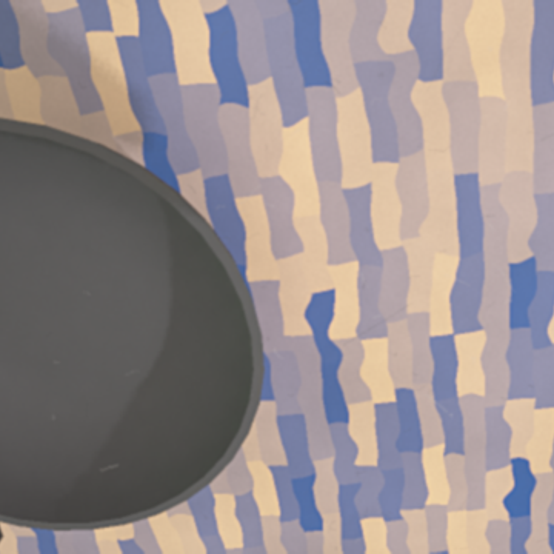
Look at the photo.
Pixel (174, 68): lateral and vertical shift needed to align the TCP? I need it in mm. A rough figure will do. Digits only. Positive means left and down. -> (34, -60)
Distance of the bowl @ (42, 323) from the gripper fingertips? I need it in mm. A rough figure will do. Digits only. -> 129
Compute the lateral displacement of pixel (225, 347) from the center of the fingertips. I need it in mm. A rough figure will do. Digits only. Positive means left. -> 24
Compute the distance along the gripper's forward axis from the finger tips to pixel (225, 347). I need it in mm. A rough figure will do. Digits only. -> 85
